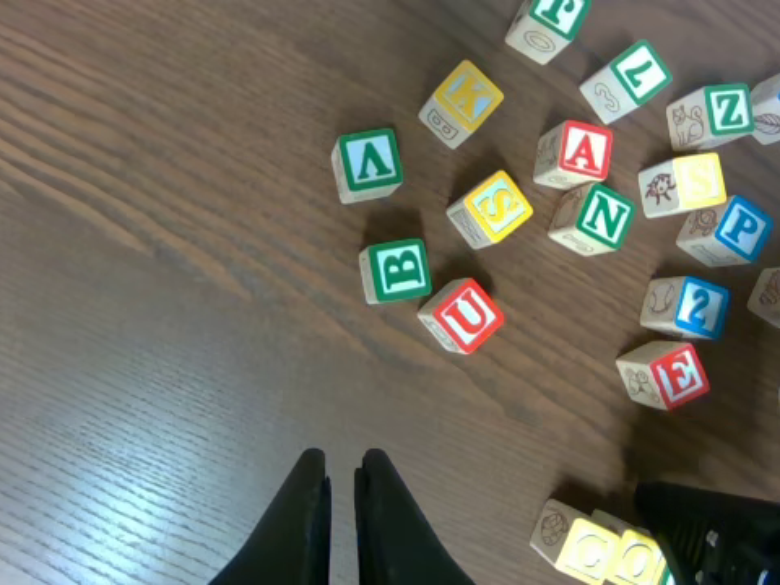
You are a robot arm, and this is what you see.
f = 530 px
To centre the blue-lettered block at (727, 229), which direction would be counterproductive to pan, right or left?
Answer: left
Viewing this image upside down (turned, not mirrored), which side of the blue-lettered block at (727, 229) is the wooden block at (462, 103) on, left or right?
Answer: right
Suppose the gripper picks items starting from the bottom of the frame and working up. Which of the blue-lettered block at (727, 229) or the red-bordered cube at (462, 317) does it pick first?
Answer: the red-bordered cube
